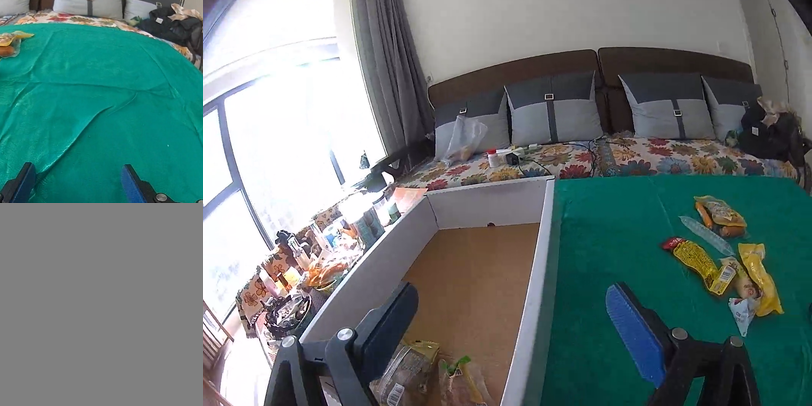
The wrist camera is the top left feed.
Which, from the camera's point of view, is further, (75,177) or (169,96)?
(169,96)

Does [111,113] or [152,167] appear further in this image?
[111,113]

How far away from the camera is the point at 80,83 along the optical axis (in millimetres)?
211

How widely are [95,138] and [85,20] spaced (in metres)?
0.954

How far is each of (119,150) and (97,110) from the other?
55 millimetres

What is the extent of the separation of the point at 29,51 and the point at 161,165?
0.295m

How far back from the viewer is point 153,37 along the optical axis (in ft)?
2.955

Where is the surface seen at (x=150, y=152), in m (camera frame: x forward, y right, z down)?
(0.149, 0.053, 0.051)

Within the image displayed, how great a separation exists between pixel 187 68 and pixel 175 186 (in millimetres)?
367

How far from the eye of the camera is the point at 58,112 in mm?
164

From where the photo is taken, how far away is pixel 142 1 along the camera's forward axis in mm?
1084

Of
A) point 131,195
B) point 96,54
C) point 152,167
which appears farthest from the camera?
point 96,54

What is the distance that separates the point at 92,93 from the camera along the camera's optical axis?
20.0cm

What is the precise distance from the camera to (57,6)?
102.1 centimetres

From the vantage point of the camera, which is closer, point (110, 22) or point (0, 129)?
point (0, 129)

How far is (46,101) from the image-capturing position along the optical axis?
6.79 inches

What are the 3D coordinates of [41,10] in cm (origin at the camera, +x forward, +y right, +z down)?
(108.5, -46.2, -80.7)

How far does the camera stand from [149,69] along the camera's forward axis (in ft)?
0.981

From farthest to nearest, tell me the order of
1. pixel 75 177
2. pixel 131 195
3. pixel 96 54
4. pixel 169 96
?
pixel 96 54
pixel 169 96
pixel 75 177
pixel 131 195

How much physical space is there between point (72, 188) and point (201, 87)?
1.184 feet

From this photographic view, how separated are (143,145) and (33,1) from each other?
1419mm

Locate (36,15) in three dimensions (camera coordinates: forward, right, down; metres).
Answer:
(0.940, -0.439, -0.665)

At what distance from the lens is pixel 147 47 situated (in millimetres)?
428
